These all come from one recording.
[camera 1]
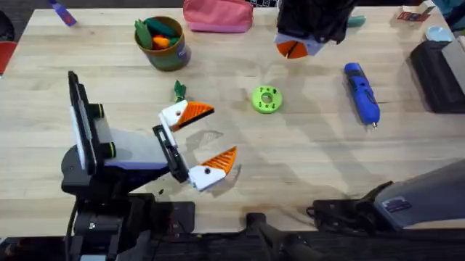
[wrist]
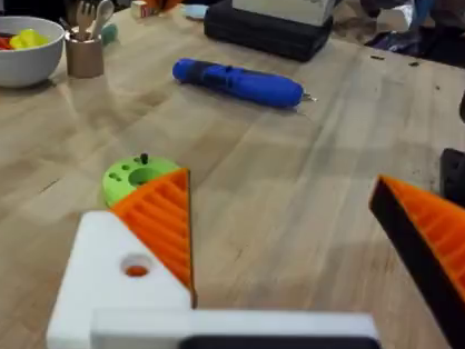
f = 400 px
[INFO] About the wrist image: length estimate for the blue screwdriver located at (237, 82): 0.205 m
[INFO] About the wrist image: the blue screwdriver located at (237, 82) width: 0.047 m
